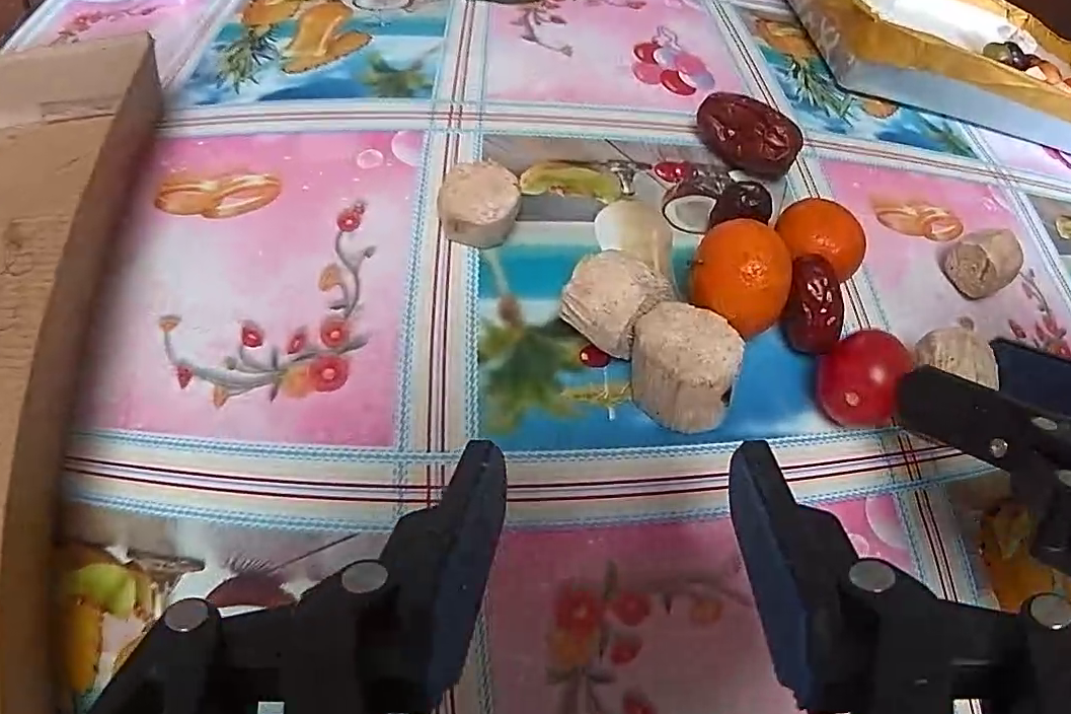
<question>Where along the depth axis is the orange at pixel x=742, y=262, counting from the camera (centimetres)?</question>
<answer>Around 17.6 cm.</answer>
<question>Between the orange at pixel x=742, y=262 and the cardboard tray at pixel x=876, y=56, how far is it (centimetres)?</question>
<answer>Around 18.6 cm.</answer>
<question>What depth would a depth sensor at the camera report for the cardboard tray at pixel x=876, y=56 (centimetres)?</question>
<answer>Around 28.6 cm.</answer>
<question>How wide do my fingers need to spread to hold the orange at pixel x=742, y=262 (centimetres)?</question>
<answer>Around 3.0 cm.</answer>
